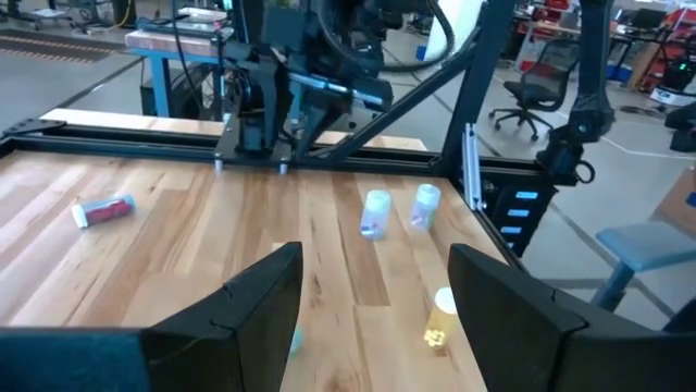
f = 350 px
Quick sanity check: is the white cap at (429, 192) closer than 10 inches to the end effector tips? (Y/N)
N
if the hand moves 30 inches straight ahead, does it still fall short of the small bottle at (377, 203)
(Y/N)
N
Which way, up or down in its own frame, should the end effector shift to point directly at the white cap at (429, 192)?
down
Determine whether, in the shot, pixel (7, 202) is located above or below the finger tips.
above
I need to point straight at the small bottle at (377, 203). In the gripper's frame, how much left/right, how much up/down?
right by 1.0 inches, down by 4.2 inches
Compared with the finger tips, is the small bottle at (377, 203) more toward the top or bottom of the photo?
top
